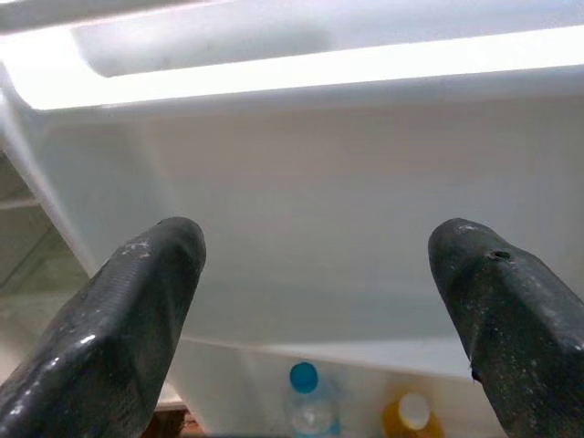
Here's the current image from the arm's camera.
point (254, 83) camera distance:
159 millimetres
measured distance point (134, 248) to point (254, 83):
108 millimetres
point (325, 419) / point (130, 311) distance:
428 millimetres
